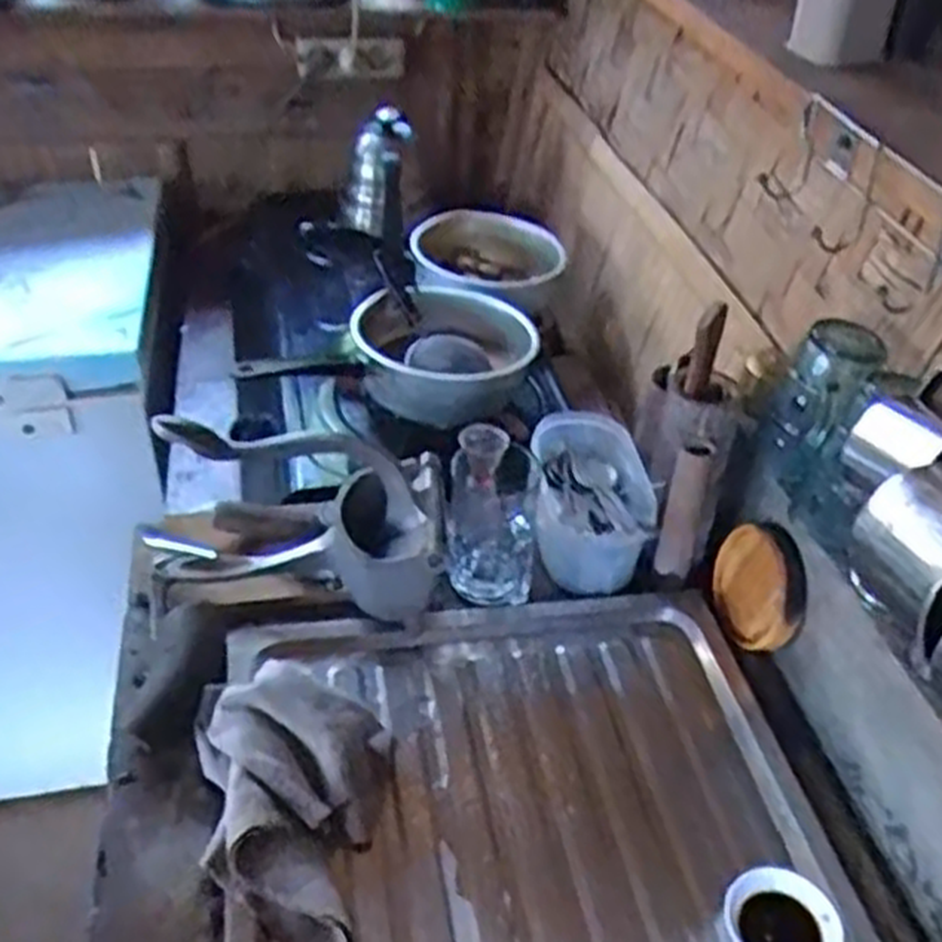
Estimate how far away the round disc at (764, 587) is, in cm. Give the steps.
Edge pixels: (758, 522), (758, 652)
Real size: about 10.8 cm
Size in the image = 652 - 522 = 130 px
Focal length: about 960 px
Depth = focal length * real size / size in the image = 960 * 10.8 / 130 = 79.8 cm
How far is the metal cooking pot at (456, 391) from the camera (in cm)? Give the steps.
Edge pixels: (350, 339), (540, 339)
Real size: about 20.6 cm
Size in the image = 540 - 350 = 190 px
Depth = focal length * real size / size in the image = 960 * 20.6 / 190 = 104.1 cm
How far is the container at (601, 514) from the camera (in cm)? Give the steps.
Edge pixels: (591, 411), (599, 595)
Real size: about 16.7 cm
Size in the image = sqrt((599 - 591)^2 + (595 - 411)^2) = 184 px
Depth = focal length * real size / size in the image = 960 * 16.7 / 184 = 87.1 cm
